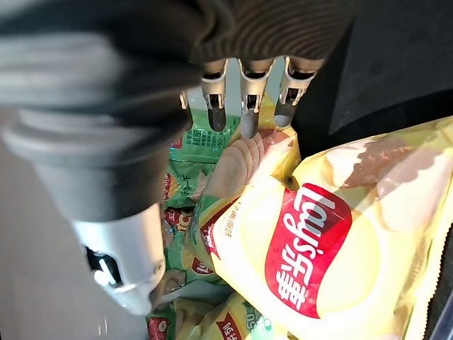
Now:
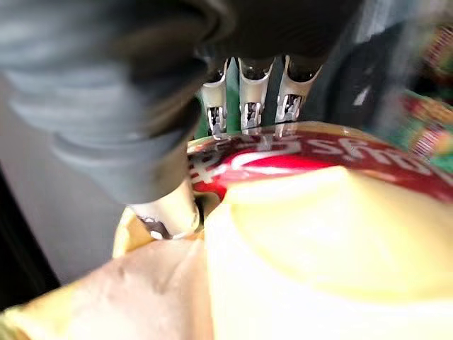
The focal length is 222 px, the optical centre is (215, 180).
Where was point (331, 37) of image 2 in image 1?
on the gripper
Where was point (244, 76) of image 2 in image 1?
on the gripper
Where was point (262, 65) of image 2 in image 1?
on the gripper
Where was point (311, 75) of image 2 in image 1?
on the gripper
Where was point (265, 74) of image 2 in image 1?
on the gripper
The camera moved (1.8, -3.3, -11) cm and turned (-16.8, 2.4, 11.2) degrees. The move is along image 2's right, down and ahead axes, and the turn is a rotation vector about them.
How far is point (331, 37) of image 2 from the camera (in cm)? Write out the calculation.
Same point in image 1: it moves with the camera, so can't triangulate
Depth by eye: about 7.3 cm
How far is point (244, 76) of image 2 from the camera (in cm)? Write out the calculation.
Same point in image 1: it moves with the camera, so can't triangulate
Depth by eye: about 13.4 cm
